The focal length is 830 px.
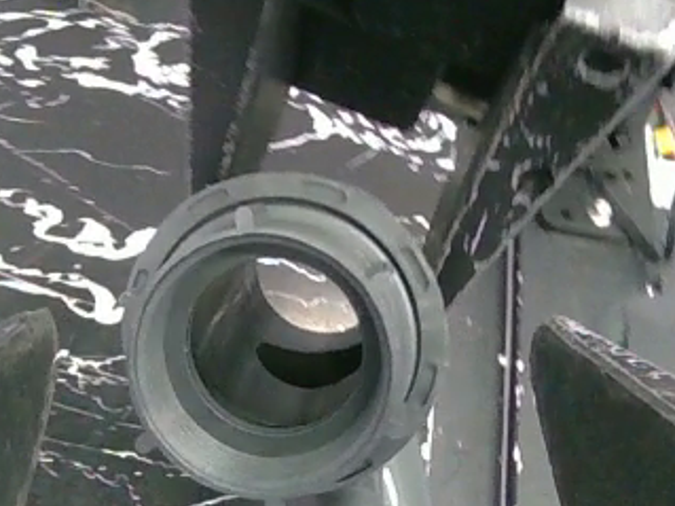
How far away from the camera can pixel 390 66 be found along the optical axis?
0.20 metres

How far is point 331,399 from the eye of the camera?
0.571ft

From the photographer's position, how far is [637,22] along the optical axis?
144 millimetres

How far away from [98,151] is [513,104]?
0.38m

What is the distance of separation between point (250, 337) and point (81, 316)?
26.6 cm

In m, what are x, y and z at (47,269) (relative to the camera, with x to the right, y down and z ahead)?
(-0.159, 0.009, 0.445)

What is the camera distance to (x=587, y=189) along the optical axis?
0.52m

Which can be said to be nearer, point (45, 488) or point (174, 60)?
point (45, 488)

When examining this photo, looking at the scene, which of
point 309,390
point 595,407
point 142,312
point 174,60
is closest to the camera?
point 595,407

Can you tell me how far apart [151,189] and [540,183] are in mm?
345

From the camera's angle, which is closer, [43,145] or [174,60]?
[43,145]

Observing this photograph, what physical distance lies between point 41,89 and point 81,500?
10.44 inches

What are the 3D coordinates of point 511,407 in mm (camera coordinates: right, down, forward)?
(90, 81, 439)

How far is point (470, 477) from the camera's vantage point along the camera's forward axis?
1.375 feet

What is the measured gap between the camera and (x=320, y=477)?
155mm

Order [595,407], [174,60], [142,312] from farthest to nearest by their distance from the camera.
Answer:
[174,60] > [142,312] > [595,407]

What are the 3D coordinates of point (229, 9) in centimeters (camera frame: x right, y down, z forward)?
(-2.2, -5.0, 16.7)

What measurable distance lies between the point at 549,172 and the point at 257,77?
0.07m

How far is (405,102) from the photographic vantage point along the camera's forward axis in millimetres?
218

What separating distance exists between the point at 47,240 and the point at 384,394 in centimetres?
34.9

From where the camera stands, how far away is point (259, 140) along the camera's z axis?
0.682 feet

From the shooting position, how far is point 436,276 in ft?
0.62

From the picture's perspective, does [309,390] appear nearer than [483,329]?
Yes
